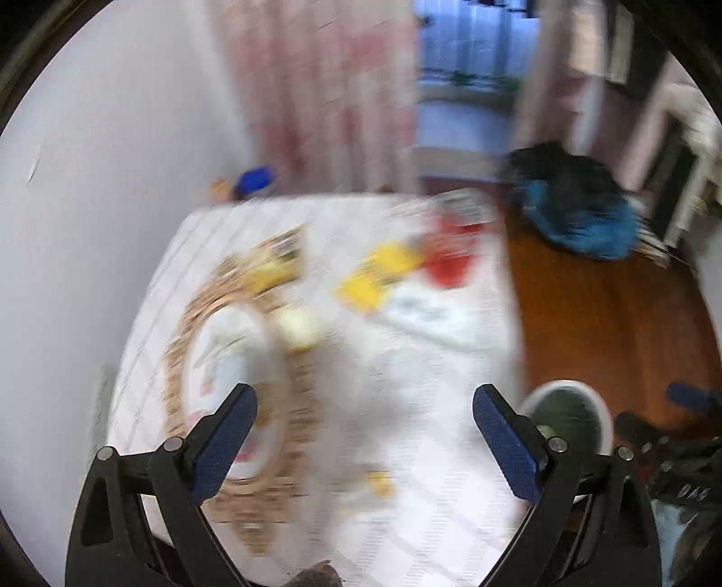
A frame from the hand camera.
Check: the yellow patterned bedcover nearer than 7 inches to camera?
no yellow patterned bedcover in view
point (419,135) or point (481,182) nearer to camera
point (481,182)
